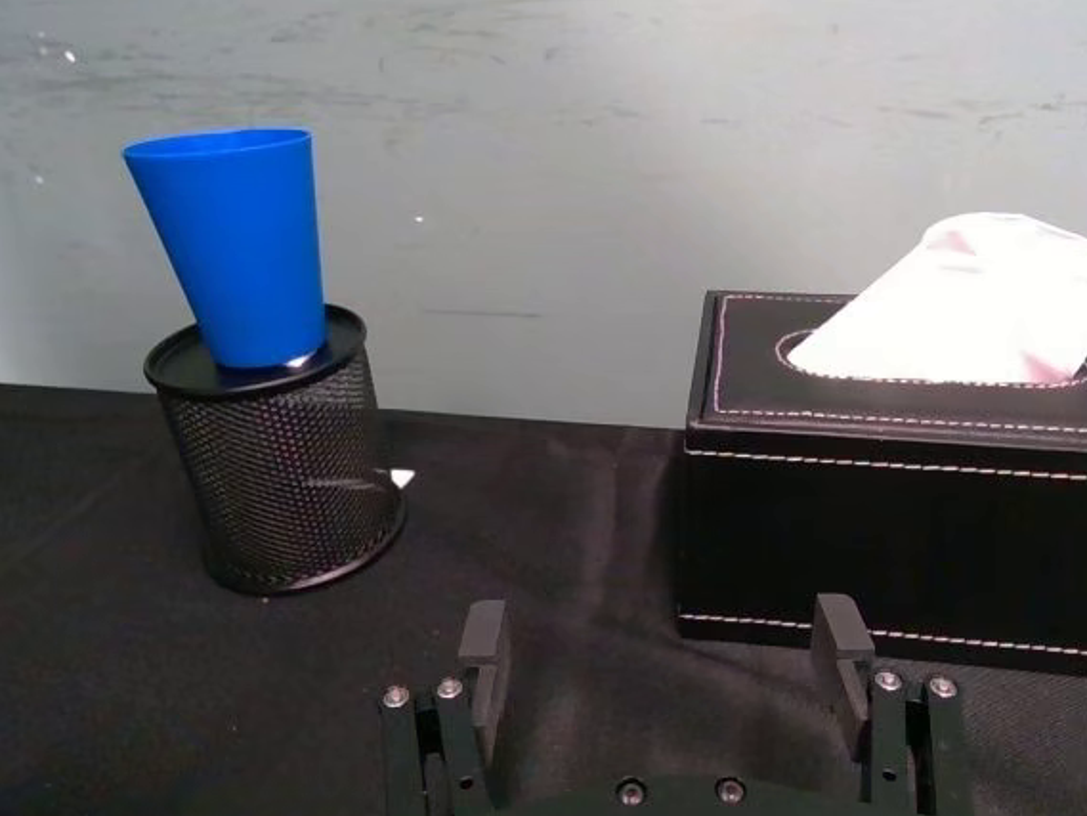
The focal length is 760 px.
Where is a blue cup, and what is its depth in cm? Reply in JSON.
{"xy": [237, 245], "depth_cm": 26.2}
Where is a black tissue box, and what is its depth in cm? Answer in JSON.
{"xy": [952, 495], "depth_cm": 24.0}
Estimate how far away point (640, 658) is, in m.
0.28
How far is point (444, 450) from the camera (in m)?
0.41
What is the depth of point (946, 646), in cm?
27.1
